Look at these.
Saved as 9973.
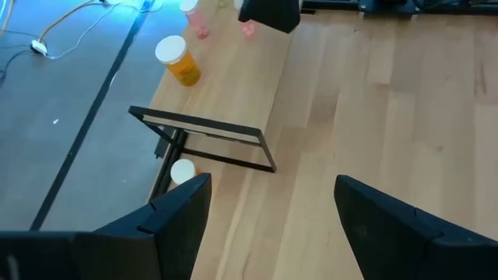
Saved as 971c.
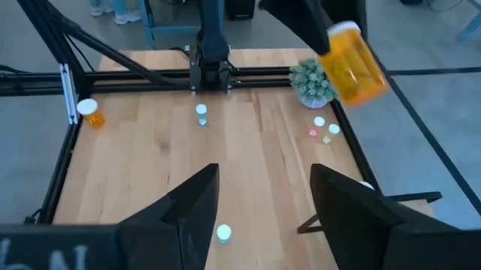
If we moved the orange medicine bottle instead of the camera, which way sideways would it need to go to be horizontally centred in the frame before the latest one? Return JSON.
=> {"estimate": "right"}
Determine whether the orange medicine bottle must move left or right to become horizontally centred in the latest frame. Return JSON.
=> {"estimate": "left"}
